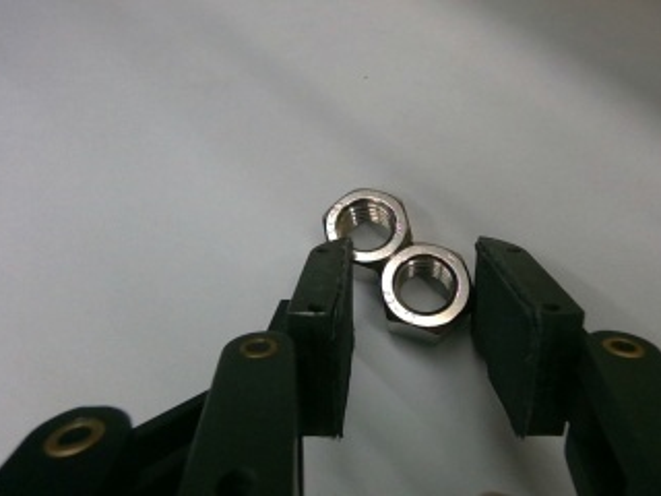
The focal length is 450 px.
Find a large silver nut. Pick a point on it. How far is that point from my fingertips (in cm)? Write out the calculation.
Where the fingertips would meet: at (412, 274), depth ≈ 11.2 cm
Large silver nut: at (424, 261), depth ≈ 9.4 cm
Ahead = object depth - fingertip depth = 9.4 - 11.2 = -1.8 cm
Right of the fingertips ≈ 0.1 cm
Down from the fingertips ≈ -0.4 cm
Total distance = √(ahead² + right² + down²) = √((-1.8)² + 0.1² + (-0.4)²) = 1.8 cm
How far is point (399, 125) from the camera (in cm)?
13.6
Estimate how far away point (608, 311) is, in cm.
10.8
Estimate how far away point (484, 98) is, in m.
0.14
